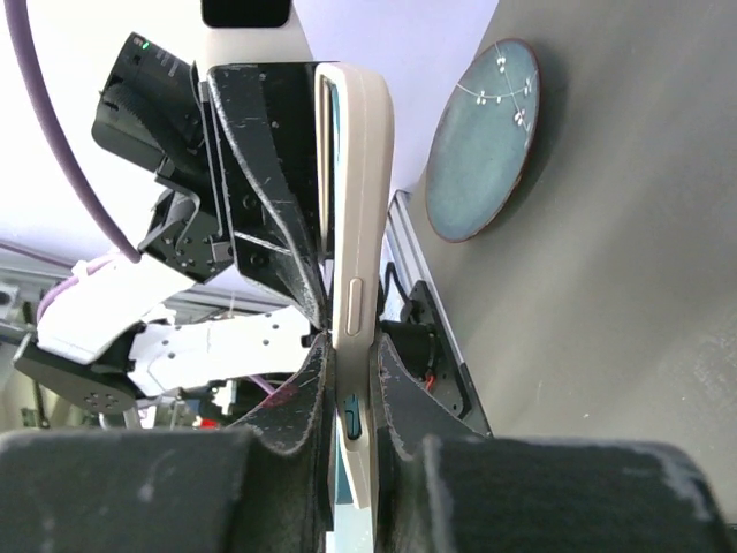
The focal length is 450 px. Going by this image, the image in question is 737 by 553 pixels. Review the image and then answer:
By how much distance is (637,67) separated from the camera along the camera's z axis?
0.323 m

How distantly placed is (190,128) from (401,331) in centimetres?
31.3

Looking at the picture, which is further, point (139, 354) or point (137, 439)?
point (139, 354)

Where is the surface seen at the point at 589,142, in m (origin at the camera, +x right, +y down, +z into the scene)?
(0.175, -0.110, 0.356)

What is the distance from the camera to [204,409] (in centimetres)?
297.5

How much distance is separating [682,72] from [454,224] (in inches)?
9.95

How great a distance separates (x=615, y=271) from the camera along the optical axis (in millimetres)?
312

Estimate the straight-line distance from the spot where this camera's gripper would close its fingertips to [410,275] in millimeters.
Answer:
495

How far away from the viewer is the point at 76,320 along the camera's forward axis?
394 mm

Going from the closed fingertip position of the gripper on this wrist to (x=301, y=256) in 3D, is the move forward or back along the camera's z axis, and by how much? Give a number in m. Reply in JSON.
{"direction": "forward", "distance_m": 0.039}

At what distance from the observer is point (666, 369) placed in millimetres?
266

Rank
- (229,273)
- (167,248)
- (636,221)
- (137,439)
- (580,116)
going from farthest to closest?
1. (229,273)
2. (580,116)
3. (167,248)
4. (636,221)
5. (137,439)

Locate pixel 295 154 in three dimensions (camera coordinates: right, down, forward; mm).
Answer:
(-34, -58, 209)

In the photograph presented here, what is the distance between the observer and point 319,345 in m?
0.129

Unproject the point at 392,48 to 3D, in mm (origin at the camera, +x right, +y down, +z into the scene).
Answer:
(32, -311, 603)

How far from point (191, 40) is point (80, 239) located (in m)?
0.378

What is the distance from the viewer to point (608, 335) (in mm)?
310

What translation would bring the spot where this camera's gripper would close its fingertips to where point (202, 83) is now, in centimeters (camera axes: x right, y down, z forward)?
(-7.3, -11.0, 5.7)

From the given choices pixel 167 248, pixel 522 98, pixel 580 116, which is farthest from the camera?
pixel 522 98

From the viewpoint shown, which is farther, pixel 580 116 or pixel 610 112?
pixel 580 116

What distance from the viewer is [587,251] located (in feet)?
1.115

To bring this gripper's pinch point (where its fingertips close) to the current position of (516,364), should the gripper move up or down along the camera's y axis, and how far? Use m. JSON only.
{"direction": "down", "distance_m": 0.054}

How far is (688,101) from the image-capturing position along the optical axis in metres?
0.281

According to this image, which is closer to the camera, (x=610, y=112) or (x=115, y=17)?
(x=610, y=112)

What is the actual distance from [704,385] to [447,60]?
0.523 meters

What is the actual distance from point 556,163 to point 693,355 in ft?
0.654

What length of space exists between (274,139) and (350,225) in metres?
0.110
